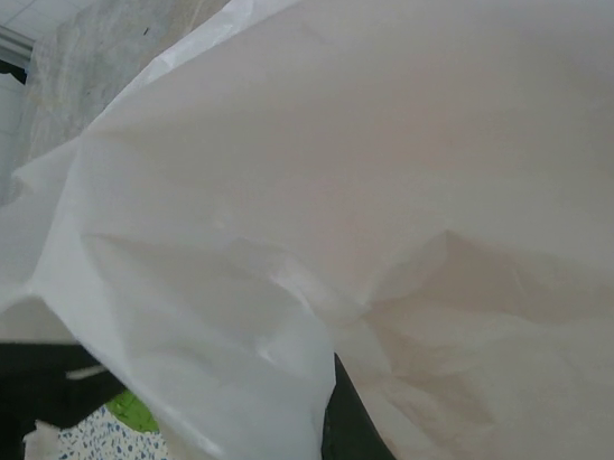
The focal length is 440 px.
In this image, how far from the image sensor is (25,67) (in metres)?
0.764

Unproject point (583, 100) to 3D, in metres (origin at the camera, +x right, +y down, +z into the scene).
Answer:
(0.131, -0.061, 0.203)

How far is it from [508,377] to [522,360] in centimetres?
1.1

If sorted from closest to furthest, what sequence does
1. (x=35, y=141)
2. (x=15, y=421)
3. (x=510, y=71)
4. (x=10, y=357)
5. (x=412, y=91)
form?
(x=10, y=357), (x=15, y=421), (x=510, y=71), (x=412, y=91), (x=35, y=141)

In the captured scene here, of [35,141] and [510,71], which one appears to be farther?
[35,141]

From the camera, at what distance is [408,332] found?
0.238m

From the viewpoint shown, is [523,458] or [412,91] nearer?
[523,458]

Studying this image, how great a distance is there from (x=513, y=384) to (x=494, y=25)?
18.5 centimetres

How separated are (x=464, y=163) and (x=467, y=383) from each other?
0.113 meters

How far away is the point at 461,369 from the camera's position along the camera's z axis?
0.718 feet

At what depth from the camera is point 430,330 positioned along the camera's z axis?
23.1 cm

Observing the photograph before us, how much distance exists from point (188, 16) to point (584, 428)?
0.459 m

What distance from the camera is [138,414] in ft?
0.917

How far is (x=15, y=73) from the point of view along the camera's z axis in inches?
29.96

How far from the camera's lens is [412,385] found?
0.758ft

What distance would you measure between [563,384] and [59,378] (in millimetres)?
217

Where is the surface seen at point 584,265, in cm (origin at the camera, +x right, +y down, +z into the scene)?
(12.3, 1.6, 19.4)

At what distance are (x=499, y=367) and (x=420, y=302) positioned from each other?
0.161 ft

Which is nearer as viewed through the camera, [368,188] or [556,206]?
[556,206]

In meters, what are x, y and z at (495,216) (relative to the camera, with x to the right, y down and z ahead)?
(0.095, -0.007, 0.221)

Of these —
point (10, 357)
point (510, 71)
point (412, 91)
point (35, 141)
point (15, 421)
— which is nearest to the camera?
point (10, 357)

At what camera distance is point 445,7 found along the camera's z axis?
25.0cm

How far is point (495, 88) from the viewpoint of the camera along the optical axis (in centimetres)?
23.0
